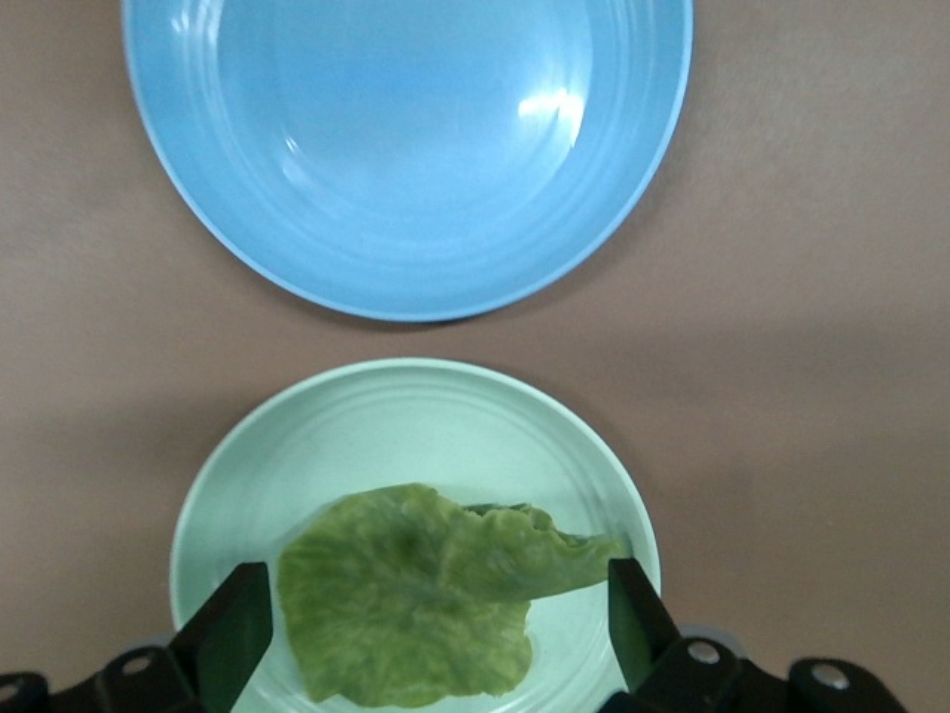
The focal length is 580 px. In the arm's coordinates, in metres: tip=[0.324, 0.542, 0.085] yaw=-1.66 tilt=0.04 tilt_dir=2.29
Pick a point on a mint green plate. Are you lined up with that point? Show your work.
Mint green plate: pixel (422, 410)
Going straight down, the gripper lands at: (456, 470)
Error right in the picture: about -0.013 m
Error up in the picture: about 0.027 m
Picture right, in the arm's axes = (cos(yaw), sin(yaw)) = (cos(-1.66), sin(-1.66)) = (-0.089, -0.996)
Picture up, in the arm's axes = (-sin(yaw), cos(yaw)) = (0.996, -0.089)
Move = error right * picture right + error up * picture up = -0.013 * (-0.089, -0.996) + 0.027 * (0.996, -0.089) = (0.028, 0.011) m
Target = tip + move = (0.324, 0.542) + (0.028, 0.011) = (0.352, 0.553) m
Length of the move = sqrt(0.028^2 + 0.011^2) = 0.030 m
Lined up (within 0.02 m)? 0.030 >= 0.02, so no
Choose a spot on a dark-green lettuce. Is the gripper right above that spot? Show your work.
Dark-green lettuce: pixel (410, 593)
Going straight down, the gripper lands at: (456, 470)
Error right in the picture: about -0.020 m
Error up in the picture: about -0.052 m
Picture right, in the arm's axes = (cos(yaw), sin(yaw)) = (cos(-1.66), sin(-1.66)) = (-0.089, -0.996)
Picture up, in the arm's axes = (-sin(yaw), cos(yaw)) = (0.996, -0.089)
Move = error right * picture right + error up * picture up = -0.020 * (-0.089, -0.996) + (-0.052) * (0.996, -0.089) = (-0.050, 0.025) m
Target = tip + move = (0.324, 0.542) + (-0.050, 0.025) = (0.274, 0.567) m
Length of the move = sqrt((-0.050)^2 + 0.025^2) = 0.056 m
Lined up (within 0.02 m)? 0.056 >= 0.02, so no
